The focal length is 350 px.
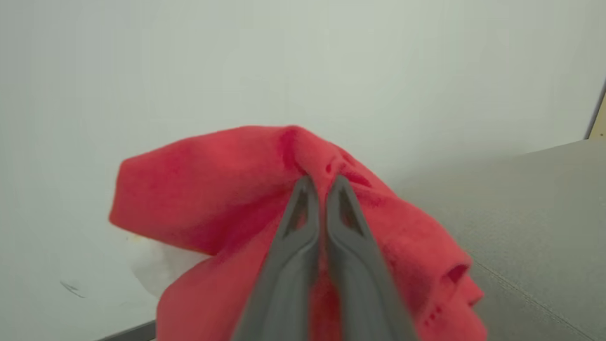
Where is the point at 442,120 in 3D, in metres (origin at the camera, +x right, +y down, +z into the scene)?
(0.402, -0.143, 0.947)

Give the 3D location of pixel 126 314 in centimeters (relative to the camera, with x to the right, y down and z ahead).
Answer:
(-33.3, 27.3, 69.5)

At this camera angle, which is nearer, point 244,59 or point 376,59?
point 244,59

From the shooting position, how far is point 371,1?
0.661 metres

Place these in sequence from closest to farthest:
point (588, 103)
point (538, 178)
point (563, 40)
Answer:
point (538, 178) < point (563, 40) < point (588, 103)

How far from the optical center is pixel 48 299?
23.79 inches

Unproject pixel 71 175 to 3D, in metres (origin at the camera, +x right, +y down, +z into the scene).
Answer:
(-0.349, 0.007, 0.540)

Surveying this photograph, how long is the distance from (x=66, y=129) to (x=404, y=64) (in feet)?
2.200

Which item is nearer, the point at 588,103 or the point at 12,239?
the point at 12,239

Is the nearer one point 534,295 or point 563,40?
point 534,295

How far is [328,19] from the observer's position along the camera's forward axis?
24.93 inches

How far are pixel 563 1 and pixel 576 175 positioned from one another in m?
0.740

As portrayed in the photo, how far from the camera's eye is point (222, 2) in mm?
533

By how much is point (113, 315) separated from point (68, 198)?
260mm

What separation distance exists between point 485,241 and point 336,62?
428 millimetres

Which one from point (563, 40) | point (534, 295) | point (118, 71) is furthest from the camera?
point (563, 40)

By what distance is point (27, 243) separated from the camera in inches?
21.65

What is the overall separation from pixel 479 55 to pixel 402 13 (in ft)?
1.148

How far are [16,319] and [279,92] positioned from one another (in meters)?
0.578

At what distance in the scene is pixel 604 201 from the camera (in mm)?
570

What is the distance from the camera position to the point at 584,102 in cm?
145.9

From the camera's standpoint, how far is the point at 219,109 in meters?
0.610

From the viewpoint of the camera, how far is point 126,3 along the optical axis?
47.4cm
